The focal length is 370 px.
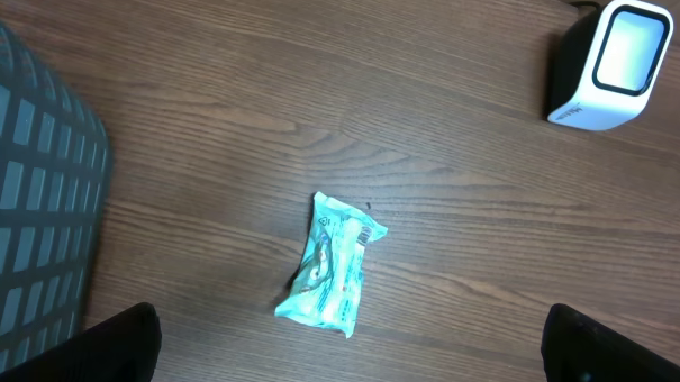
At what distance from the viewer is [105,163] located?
0.332m

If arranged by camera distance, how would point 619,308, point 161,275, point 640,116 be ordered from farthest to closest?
point 640,116
point 619,308
point 161,275

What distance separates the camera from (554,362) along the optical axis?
87 mm

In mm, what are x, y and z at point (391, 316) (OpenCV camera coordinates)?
(56, 135, 390)

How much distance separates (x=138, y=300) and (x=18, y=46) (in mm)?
237

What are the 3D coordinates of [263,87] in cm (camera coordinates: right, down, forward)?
(-8.2, -11.1, 39.3)

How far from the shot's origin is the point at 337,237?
358 mm

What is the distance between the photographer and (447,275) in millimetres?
405

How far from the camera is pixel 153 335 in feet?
0.300

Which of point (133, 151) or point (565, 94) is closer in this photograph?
point (133, 151)

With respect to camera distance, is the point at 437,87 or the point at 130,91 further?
the point at 437,87

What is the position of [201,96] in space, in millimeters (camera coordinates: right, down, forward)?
(-143, -99, 381)

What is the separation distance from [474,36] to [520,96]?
92 mm

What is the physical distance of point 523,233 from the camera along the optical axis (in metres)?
0.425

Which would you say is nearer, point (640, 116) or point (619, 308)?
point (619, 308)

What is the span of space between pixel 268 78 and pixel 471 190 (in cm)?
26.1

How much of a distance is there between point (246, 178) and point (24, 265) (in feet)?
0.638

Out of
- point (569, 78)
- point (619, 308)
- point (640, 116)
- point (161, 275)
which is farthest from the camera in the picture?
point (640, 116)

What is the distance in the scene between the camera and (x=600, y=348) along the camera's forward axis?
73mm

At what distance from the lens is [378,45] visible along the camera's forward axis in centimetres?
41.9

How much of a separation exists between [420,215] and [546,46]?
0.905ft

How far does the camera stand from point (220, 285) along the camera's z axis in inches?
14.38

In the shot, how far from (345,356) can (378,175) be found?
195 millimetres
